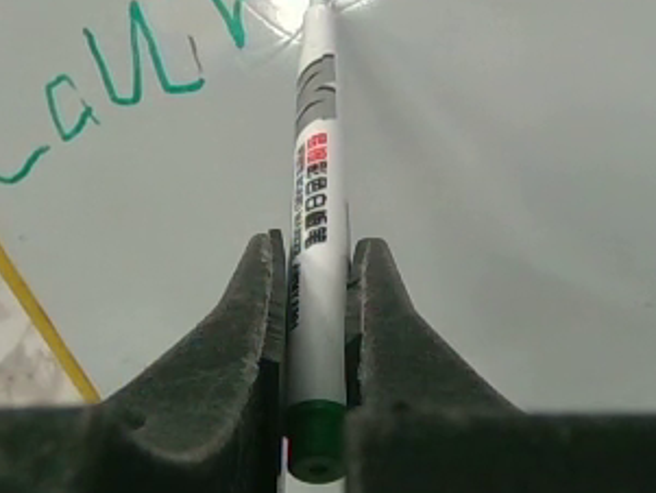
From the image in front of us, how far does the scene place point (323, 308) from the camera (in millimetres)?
125

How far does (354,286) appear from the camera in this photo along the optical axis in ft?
0.433

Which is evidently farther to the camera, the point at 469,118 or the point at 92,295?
the point at 92,295

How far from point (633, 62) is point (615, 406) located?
11.8 cm

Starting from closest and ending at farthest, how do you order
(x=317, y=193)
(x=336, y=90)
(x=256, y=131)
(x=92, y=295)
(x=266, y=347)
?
(x=266, y=347), (x=317, y=193), (x=336, y=90), (x=256, y=131), (x=92, y=295)

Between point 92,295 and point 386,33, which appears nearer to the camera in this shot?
point 386,33

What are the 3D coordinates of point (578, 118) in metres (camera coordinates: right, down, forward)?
(0.067, -0.034, 0.222)

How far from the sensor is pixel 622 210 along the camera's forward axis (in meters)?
0.236

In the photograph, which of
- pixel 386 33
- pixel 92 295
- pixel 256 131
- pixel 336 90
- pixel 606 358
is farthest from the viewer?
pixel 92 295

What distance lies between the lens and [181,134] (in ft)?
0.818

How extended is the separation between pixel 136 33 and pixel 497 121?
10.2 centimetres

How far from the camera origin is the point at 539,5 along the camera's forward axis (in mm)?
206

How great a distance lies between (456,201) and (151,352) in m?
0.123

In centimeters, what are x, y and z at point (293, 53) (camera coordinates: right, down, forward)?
(-0.9, -5.2, 22.7)

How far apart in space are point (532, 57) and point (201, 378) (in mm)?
155

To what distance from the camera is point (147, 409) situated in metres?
0.080

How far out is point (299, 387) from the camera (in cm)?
11.2

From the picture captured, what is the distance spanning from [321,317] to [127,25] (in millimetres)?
141

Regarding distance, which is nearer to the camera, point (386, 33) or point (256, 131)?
point (386, 33)

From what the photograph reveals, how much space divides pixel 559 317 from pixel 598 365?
0.072ft

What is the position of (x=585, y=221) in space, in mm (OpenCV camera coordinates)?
(73, -7, 240)

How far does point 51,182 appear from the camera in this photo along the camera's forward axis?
0.269 m

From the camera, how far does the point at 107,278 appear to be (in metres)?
0.286
